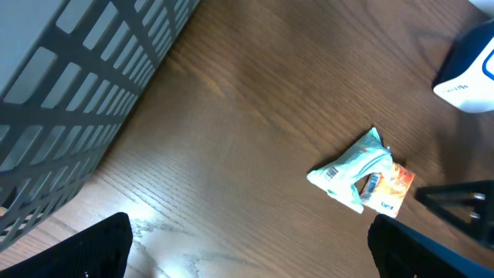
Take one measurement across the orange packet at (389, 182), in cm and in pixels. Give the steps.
True size ≈ 7.4 cm
Opposite edges: (376, 210), (398, 165)
Size in the image = √((398 − 376)² + (210 − 165)²) = 50 px
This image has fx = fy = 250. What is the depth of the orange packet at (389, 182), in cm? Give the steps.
Depth = focal length × true size ÷ size in the image = 250 × 7.4 ÷ 50 = 37.0 cm
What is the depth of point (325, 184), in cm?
35.2
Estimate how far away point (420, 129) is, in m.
0.400
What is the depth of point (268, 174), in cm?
36.1
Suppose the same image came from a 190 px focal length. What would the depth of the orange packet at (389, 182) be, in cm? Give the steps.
Depth = focal length × true size ÷ size in the image = 190 × 7.4 ÷ 50 = 28.1 cm
